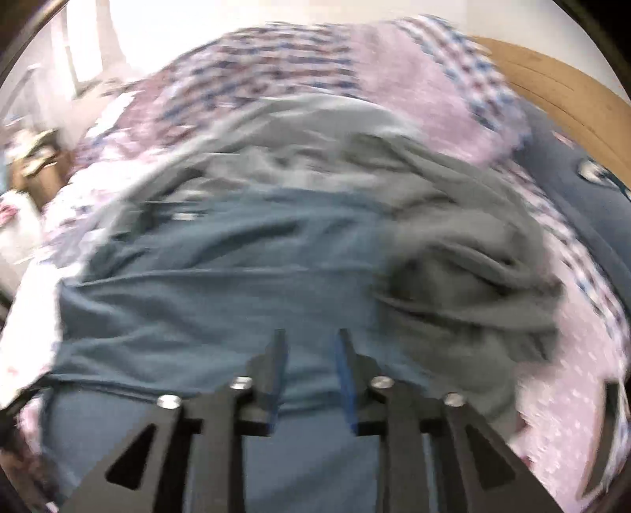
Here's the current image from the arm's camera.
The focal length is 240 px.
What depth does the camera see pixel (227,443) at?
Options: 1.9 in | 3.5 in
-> 1.9 in
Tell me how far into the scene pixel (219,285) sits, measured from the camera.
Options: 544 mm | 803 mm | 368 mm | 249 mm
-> 249 mm
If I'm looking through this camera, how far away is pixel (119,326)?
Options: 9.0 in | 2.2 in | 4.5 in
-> 9.0 in
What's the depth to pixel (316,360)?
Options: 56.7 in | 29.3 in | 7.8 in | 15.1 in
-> 7.8 in
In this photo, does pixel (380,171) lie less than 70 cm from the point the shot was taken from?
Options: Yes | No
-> Yes
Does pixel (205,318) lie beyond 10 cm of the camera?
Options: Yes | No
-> Yes
